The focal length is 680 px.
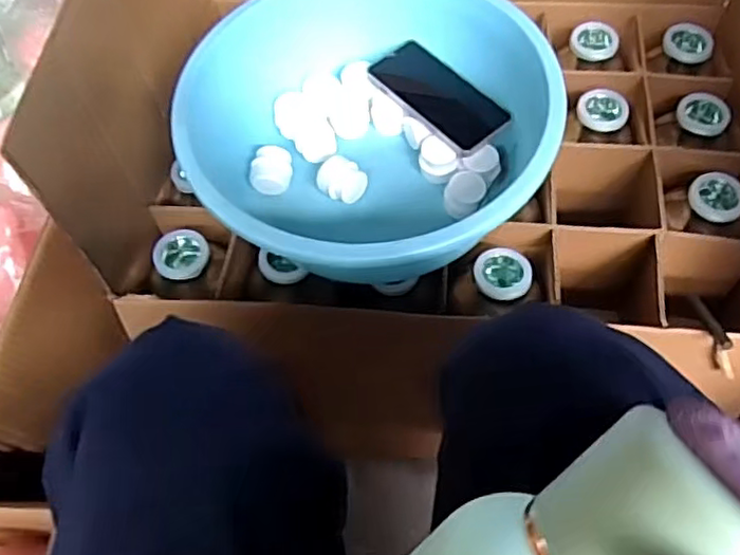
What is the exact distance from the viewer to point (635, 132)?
31.51 inches

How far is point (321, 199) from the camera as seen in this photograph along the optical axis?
2.387 ft

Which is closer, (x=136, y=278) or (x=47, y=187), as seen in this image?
(x=47, y=187)

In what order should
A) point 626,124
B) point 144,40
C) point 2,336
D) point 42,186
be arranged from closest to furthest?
point 42,186 → point 2,336 → point 144,40 → point 626,124

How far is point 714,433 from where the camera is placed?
0.766 feet

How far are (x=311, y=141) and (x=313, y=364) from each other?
0.846 ft

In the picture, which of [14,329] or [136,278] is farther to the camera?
[136,278]

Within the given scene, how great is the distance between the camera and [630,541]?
21.7 cm

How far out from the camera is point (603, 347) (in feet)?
1.226

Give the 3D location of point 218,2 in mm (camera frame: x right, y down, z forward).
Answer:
(-199, -362, 887)

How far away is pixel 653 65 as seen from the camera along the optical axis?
2.709 feet

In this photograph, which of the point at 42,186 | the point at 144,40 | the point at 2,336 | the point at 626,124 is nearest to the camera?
the point at 42,186

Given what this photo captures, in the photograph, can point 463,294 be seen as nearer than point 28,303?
No

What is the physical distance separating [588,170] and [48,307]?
0.592m

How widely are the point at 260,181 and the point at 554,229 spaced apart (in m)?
0.310

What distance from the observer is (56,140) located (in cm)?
55.7

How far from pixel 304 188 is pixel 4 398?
0.341 m

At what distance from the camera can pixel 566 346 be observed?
378mm

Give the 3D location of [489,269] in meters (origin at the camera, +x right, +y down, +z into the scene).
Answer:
(0.122, -0.009, 0.680)

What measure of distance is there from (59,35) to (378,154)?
1.094ft

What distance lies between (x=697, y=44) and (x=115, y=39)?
66.6 cm

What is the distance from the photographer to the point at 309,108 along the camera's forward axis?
0.752m

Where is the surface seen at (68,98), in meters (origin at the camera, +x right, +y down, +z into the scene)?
(-0.254, -0.151, 0.575)
